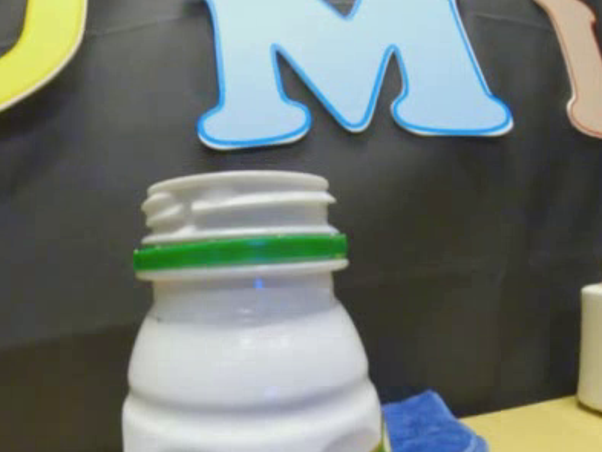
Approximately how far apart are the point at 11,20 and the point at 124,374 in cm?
55.0

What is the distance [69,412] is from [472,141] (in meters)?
0.591

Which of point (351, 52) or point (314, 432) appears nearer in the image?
point (314, 432)

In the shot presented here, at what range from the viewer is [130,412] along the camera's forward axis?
3.13 inches

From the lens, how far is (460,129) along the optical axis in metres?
0.578

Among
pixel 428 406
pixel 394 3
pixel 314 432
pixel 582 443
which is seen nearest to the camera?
pixel 314 432

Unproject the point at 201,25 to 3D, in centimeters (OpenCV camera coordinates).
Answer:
(-11.1, -29.2, 55.7)

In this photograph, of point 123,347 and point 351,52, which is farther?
point 351,52

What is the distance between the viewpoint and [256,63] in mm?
552

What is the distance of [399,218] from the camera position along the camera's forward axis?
550 mm

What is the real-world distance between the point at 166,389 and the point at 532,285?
58.2 cm

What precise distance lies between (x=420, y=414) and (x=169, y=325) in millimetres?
483

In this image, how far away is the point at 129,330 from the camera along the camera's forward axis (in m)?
0.474

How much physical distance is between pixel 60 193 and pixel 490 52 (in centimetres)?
58.4

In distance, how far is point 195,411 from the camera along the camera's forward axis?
0.238 feet

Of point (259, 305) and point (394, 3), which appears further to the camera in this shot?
point (394, 3)

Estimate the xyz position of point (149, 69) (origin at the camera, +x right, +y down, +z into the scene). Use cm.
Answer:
(-16.7, -21.8, 53.4)

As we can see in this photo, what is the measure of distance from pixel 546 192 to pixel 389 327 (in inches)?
11.70

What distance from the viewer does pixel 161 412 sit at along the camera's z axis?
7.5 centimetres

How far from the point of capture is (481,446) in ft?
1.382

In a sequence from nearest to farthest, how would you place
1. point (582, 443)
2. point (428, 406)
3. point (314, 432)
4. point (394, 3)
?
point (314, 432) < point (582, 443) < point (428, 406) < point (394, 3)

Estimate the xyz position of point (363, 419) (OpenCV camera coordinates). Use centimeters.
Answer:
(1.2, 3.9, 8.1)

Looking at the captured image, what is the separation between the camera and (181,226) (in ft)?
0.277
